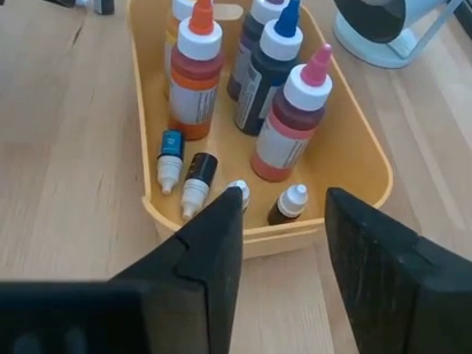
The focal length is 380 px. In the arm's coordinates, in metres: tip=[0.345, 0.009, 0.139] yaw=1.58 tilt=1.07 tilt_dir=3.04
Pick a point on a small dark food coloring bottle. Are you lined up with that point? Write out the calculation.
Small dark food coloring bottle: at (288, 207)
Where the gripper would land if lowered straight down: (219, 338)
Error right in the picture ≈ 0.039 m
Error up in the picture ≈ 0.079 m
Picture right, in the arm's axes = (cos(yaw), sin(yaw)) = (cos(1.58), sin(1.58)) = (-0.009, 1.000)
Picture up, in the arm's axes = (-sin(yaw), cos(yaw)) = (-1.000, -0.009)
Move = error right * picture right + error up * picture up = 0.039 * (-0.009, 1.000) + 0.079 * (-1.000, -0.009) = (-0.079, 0.038) m
New position = tip + move = (0.345, 0.009) + (-0.079, 0.038) = (0.266, 0.047) m
Length of the move = sqrt((-0.079)^2 + 0.038^2) = 0.088 m
Lined up (within 0.02 m)? 0.088 >= 0.02, so no
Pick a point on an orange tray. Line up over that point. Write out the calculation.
Orange tray: at (341, 163)
Where the gripper would land if lowered straight down: (219, 338)
Error right in the picture ≈ 0.074 m
Error up in the picture ≈ 0.107 m
Picture right, in the arm's axes = (cos(yaw), sin(yaw)) = (cos(1.58), sin(1.58)) = (-0.009, 1.000)
Picture up, in the arm's axes = (-sin(yaw), cos(yaw)) = (-1.000, -0.009)
Move = error right * picture right + error up * picture up = 0.074 * (-0.009, 1.000) + 0.107 * (-1.000, -0.009) = (-0.108, 0.073) m
New position = tip + move = (0.345, 0.009) + (-0.108, 0.073) = (0.237, 0.082) m
Length of the move = sqrt((-0.108)^2 + 0.073^2) = 0.130 m
Already lined up (within 0.02 m)? 0.130 >= 0.02, so no
